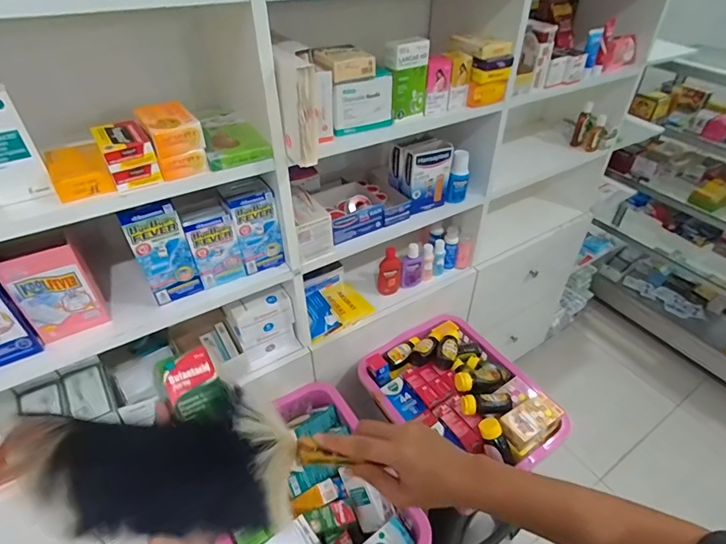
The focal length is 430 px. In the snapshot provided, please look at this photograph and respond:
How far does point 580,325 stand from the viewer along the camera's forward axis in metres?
1.82

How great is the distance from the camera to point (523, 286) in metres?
1.61

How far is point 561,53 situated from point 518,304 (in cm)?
98.2

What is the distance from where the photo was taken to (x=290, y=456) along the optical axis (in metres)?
0.38

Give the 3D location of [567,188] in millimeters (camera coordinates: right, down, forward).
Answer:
(639, -260, 1294)

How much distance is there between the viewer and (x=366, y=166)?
41.34 inches

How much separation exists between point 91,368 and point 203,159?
1.529ft

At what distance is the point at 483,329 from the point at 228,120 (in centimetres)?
131.8

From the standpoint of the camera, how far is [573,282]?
1.83 metres

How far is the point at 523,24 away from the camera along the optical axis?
753mm

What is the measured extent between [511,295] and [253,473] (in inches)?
58.01

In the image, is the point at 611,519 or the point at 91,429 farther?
the point at 611,519

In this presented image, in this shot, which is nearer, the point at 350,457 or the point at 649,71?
the point at 350,457

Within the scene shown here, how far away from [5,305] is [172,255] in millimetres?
208

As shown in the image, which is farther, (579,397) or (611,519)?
(579,397)

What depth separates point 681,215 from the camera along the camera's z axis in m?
1.66

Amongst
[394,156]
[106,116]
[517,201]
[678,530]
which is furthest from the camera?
[517,201]

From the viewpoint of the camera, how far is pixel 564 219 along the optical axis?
4.530ft

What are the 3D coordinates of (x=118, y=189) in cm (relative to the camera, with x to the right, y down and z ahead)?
(-31.0, -10.5, 57.0)

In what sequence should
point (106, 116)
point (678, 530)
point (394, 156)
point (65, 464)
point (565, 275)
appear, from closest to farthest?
point (65, 464) → point (678, 530) → point (106, 116) → point (394, 156) → point (565, 275)

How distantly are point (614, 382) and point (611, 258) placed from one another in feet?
1.97

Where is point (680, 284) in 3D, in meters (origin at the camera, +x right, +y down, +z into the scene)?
(1.387, 0.054, 1.782)

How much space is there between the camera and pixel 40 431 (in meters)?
0.31
